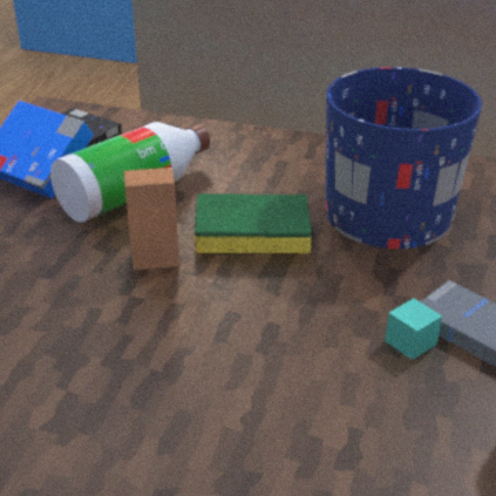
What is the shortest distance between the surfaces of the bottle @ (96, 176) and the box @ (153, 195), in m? 0.057
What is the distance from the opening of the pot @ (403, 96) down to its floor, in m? 0.123
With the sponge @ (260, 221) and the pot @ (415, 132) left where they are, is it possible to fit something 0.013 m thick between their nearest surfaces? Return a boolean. true
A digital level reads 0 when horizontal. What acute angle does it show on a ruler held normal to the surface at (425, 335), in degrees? 1
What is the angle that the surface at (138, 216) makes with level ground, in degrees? 90
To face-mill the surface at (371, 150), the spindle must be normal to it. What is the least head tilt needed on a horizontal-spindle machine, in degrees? 3
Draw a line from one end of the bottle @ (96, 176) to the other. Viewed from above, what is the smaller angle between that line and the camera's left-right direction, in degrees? 44
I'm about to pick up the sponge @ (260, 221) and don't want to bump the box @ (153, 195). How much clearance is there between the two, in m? 0.017
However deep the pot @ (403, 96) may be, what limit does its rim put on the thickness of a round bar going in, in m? 0.138
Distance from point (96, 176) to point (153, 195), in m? 0.103
